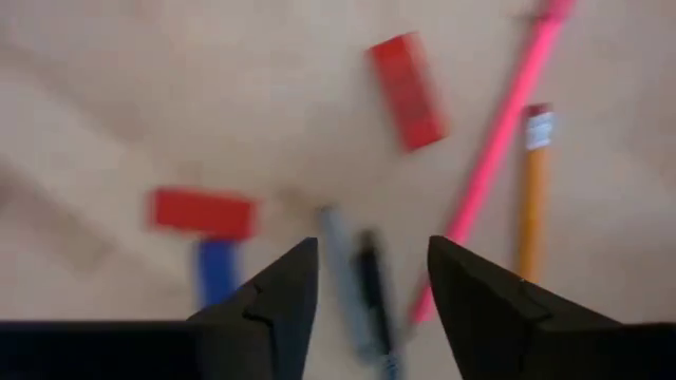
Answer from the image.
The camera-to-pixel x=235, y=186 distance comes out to 168 mm.
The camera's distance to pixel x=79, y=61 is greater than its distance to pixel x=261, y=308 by 97 mm.
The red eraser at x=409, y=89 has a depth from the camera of 157 mm.
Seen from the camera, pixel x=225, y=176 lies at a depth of 167 mm.
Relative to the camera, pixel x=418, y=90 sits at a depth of 157 mm.
